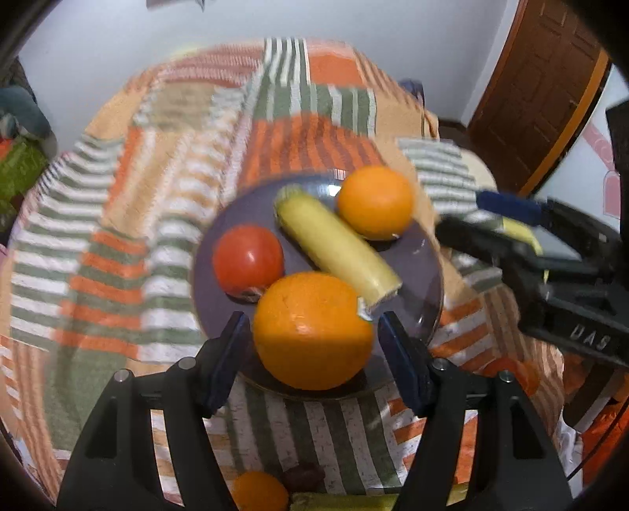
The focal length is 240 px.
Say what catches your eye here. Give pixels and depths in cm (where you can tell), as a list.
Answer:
- door (539, 87)
- dark plum (303, 478)
- purple plate (427, 275): 17.8 cm
- half banana (334, 246): 16.3 cm
- tomato (249, 260): 13.9 cm

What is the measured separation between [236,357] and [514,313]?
25.1 cm

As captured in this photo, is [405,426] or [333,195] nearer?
[405,426]

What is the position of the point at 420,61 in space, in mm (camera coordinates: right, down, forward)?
(676, -1234, 1078)

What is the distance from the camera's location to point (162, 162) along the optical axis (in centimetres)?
22.9

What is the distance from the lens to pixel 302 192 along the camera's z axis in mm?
187

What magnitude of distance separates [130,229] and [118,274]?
48 mm

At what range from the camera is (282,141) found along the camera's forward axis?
0.824ft

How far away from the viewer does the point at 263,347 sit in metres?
0.097

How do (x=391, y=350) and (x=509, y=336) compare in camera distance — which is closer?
(x=391, y=350)

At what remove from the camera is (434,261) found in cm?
18.1

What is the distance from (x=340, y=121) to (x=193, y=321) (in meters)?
0.312

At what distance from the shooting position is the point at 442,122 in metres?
1.626

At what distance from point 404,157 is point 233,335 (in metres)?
0.280

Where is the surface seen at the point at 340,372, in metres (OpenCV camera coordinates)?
(0.011, 0.052, 0.097)

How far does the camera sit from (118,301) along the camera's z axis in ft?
0.501

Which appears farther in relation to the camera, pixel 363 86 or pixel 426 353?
pixel 363 86

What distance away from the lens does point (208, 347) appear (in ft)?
0.276
